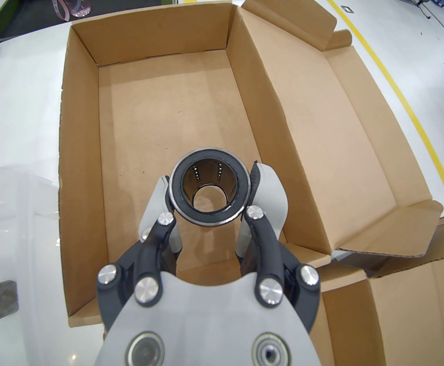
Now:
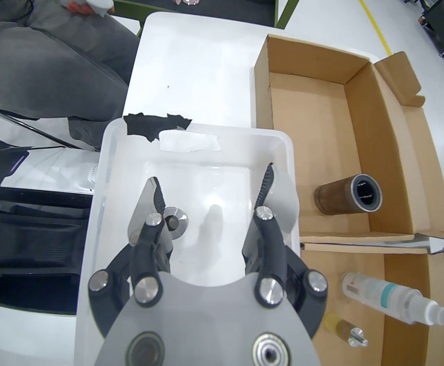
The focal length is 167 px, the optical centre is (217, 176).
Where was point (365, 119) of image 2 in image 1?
[249, 87]
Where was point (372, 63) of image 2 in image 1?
[239, 6]
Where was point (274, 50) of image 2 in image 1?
[96, 36]
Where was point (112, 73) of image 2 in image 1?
out of view
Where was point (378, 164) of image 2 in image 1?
[272, 145]
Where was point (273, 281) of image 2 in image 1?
on the gripper
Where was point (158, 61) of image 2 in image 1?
out of view
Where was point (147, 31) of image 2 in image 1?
out of view
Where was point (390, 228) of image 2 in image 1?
[302, 242]
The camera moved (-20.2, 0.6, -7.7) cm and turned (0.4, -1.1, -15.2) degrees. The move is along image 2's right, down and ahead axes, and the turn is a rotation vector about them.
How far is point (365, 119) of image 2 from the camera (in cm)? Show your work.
Same point in image 1: (249, 87)
Lens distortion: too large to triangulate
Depth by eye ≈ 29.1 cm
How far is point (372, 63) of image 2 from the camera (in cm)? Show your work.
Same point in image 1: (239, 6)
Lens distortion: too large to triangulate
Depth by eye ≈ 28.3 cm
